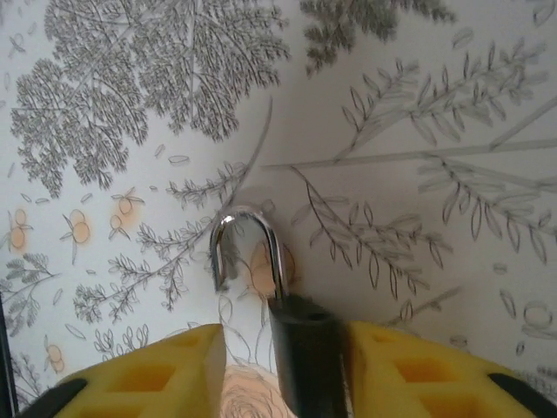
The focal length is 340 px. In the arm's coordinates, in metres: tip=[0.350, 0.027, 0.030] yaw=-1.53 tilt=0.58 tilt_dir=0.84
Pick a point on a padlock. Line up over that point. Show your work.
Padlock: pixel (303, 353)
Going straight down, the gripper lands at: (286, 336)
Offset right in the image ≈ 0.005 m
Offset up in the image ≈ -0.004 m
Image right, in the arm's axes = (cos(yaw), sin(yaw)) = (cos(-1.53), sin(-1.53)) = (0.041, -0.999)
Image up, in the arm's axes = (-sin(yaw), cos(yaw)) = (0.999, 0.041)
Move = offset right · image right + offset up · image up = 0.005 · (0.041, -0.999) + (-0.004) · (0.999, 0.041) = (-0.004, -0.005) m
Goal = tip + move = (0.350, 0.027) + (-0.004, -0.005) = (0.346, 0.022) m
Distance to move = √((-0.004)² + (-0.005)²) = 0.006 m
Lined up before moving (within 0.02 m)? 0.006 < 0.02, so yes
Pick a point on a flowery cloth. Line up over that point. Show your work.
Flowery cloth: pixel (409, 131)
Going straight down, the gripper lands at: (286, 336)
Offset right in the image ≈ 0.031 m
Offset up in the image ≈ 0.056 m
Image right, in the arm's axes = (cos(yaw), sin(yaw)) = (cos(-1.53), sin(-1.53)) = (0.041, -0.999)
Image up, in the arm's axes = (-sin(yaw), cos(yaw)) = (0.999, 0.041)
Move = offset right · image right + offset up · image up = 0.031 · (0.041, -0.999) + 0.056 · (0.999, 0.041) = (0.057, -0.029) m
Goal = tip + move = (0.350, 0.027) + (0.057, -0.029) = (0.407, -0.002) m
Distance to move = √(0.057² + (-0.029)²) = 0.064 m
Lined up before moving (within 0.02 m)? 0.064 ≥ 0.02, so no
